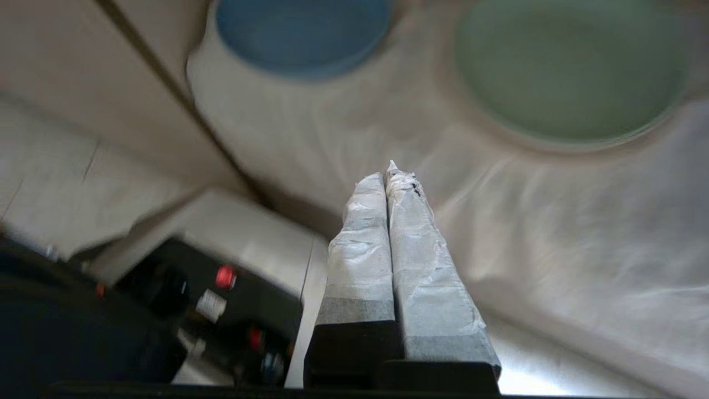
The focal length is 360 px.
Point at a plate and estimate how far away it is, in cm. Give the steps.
Position in the image: (301, 33)
Opposite edges: (220, 39), (382, 39)
Size in pixels = 382 - 220 = 162 px
Real size: about 17.9 cm
Depth = focal length * real size / size in pixels = 360 * 17.9 / 162 = 39.8 cm
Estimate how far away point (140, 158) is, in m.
0.979
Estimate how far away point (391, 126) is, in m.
0.354
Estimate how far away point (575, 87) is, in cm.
32.3
